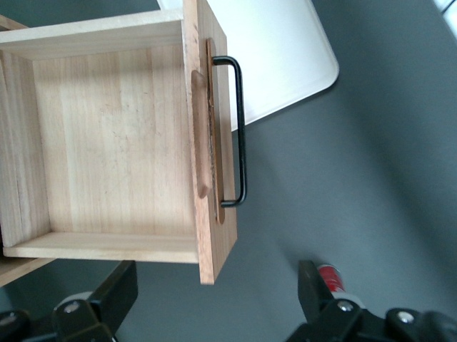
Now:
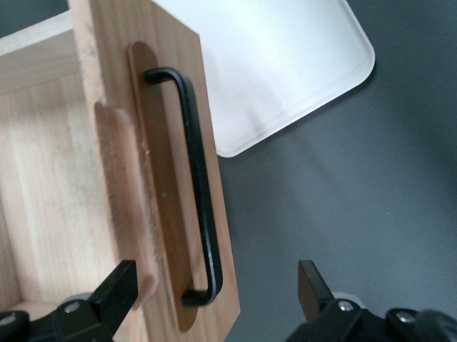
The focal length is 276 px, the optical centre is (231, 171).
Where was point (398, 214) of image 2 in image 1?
[344, 183]
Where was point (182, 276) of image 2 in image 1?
[220, 189]
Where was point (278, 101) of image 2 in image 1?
[266, 94]
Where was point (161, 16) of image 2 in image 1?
[215, 21]
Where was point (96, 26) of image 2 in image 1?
[197, 25]
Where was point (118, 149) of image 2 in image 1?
[197, 101]
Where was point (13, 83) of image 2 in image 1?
[79, 50]
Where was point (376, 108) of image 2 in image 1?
[336, 107]
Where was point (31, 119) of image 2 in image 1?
[84, 80]
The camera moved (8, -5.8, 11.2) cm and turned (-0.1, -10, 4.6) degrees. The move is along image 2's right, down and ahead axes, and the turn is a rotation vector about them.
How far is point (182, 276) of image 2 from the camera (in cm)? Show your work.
Match in image 1: (220, 189)
Lens distortion: small
With the camera's turn undone = (220, 189) rotated by (0.1, 10, -4.6) degrees = (270, 188)
Parallax in x = 270 - 182 = 88 px
Pixels from centre = 270 - 231 = 39 px
Depth = (focal length * move right - pixels from centre * move ahead) / parallax = (276 * 8 - 39 * 11.2) / 88 = (2208 - 436.8) / 88 = 1771.2 / 88 = 20.1 cm
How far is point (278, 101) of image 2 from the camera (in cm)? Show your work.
Match in image 1: (266, 94)
Lens distortion: small
With the camera's turn undone = (266, 94) rotated by (0.1, 10, -4.6) degrees = (310, 86)
Parallax in x = 310 - 278 = 32 px
Pixels from centre = 310 - 231 = 79 px
Depth = (focal length * move right - pixels from centre * move ahead) / parallax = (276 * 8 - 79 * 11.2) / 32 = (2208 - 884.8) / 32 = 1323.2 / 32 = 41.4 cm
